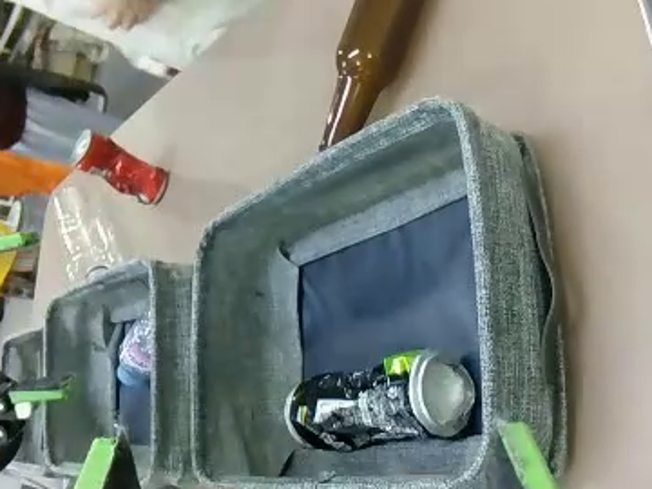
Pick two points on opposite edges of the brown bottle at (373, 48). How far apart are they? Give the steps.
True size ≈ 5.4 cm
Endpoints: (341, 37), (402, 59)
Size in pixels = sqrt((402 - 341)^2 + (59 - 37)^2) = 65 px
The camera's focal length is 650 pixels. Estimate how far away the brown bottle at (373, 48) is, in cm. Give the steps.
Depth = focal length * true size / size in pixels = 650 * 5.4 / 65 = 54.0 cm
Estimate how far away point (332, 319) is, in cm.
53.3
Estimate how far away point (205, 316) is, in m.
0.547
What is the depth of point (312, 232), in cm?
56.1
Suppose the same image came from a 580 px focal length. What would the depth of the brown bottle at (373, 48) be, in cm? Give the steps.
Depth = focal length * true size / size in pixels = 580 * 5.4 / 65 = 48.2 cm
